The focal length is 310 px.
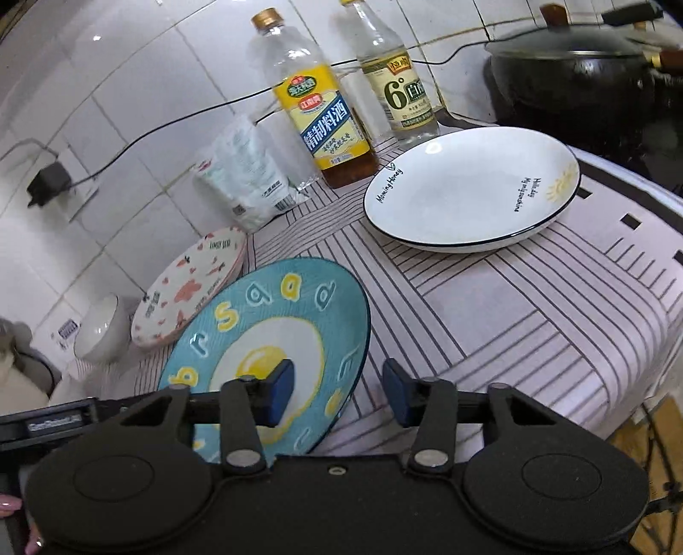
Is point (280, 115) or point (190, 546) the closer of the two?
point (190, 546)

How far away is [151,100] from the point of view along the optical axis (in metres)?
0.32

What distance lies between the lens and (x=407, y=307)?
221 millimetres

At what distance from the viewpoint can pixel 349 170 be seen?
392 mm

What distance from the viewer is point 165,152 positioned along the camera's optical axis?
37.5 cm

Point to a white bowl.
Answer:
(100, 333)

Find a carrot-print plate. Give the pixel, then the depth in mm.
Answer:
(192,286), 404 mm

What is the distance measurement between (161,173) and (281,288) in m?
0.29

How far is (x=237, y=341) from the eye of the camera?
27.5 cm

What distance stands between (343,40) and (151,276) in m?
0.48

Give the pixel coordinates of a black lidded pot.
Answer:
(576, 86)

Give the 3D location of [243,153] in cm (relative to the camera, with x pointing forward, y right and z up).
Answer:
(37.3, -12.1, 18.3)

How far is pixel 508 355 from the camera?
0.530ft

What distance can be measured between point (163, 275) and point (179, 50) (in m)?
0.33

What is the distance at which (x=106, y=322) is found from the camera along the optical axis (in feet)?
1.37

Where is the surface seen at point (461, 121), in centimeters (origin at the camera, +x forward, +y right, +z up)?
(40.0, 18.6, 25.8)

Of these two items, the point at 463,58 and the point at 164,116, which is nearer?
the point at 164,116

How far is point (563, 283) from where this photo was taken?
17.0 cm

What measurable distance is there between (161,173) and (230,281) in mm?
220

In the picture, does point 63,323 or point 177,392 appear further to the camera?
point 63,323
